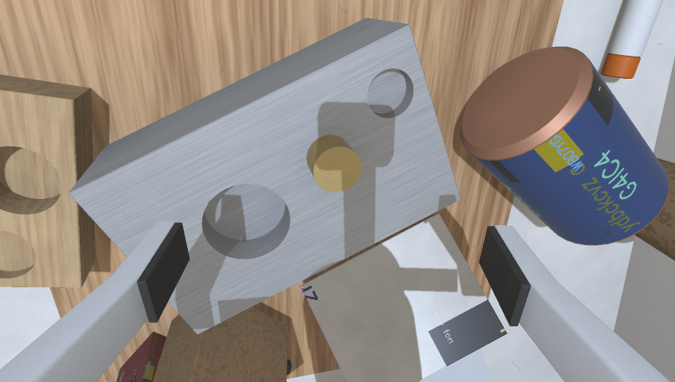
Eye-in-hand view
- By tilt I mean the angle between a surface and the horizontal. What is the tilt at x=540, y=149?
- 26°
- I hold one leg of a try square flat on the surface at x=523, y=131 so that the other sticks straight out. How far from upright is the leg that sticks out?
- 90°
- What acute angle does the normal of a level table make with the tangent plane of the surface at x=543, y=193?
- 38°
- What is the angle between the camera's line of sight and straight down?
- 29°
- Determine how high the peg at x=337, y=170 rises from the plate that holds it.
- 1.6 cm
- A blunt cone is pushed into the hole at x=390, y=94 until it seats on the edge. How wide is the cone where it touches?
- 2.2 cm
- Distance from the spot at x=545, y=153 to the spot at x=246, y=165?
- 14.4 cm
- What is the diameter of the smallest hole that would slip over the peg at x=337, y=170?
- 2.1 cm
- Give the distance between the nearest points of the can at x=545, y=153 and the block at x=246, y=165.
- 2.1 cm
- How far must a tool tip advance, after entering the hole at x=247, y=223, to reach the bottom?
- 1.7 cm
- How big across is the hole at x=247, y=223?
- 4.0 cm
